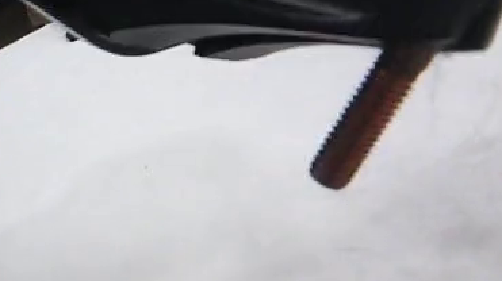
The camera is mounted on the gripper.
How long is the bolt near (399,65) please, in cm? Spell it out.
three centimetres

